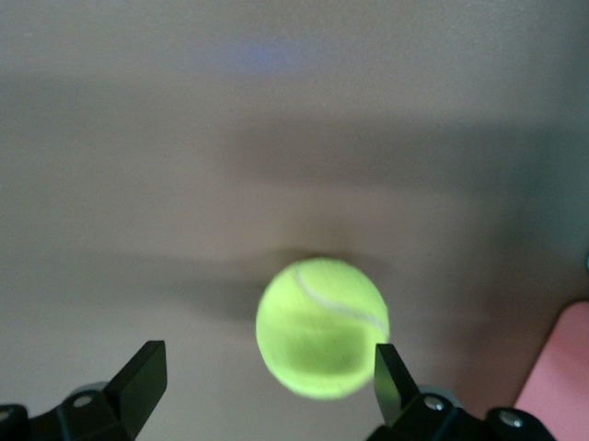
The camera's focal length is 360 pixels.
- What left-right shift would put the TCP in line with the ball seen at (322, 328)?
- Right: 23 mm.
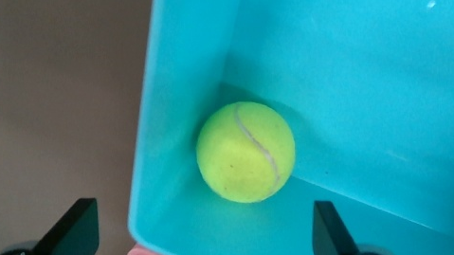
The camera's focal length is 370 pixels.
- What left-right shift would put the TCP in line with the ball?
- Right: 19 mm.
